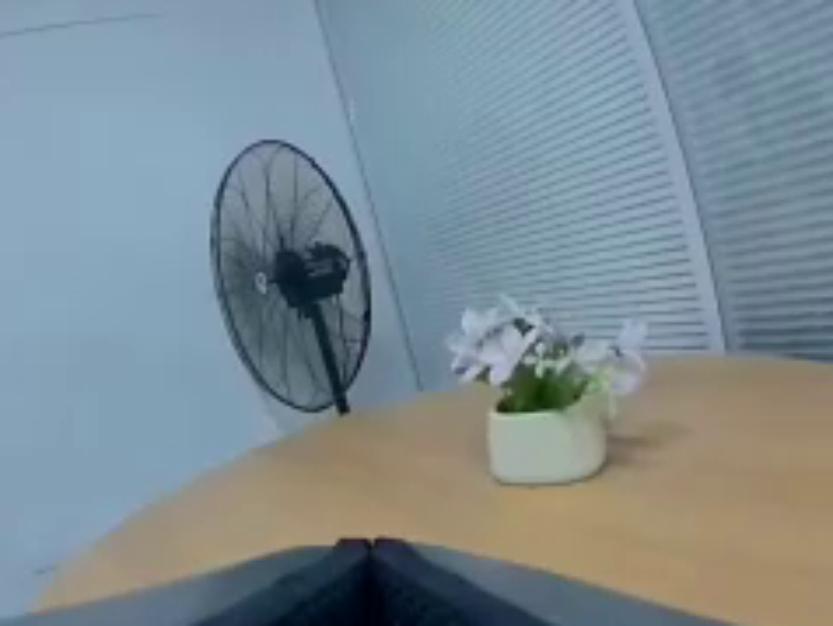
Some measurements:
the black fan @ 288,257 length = 29.4 in
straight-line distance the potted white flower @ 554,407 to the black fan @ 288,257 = 42.5 in
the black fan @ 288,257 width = 17.3 in
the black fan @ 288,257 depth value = 58.4 in
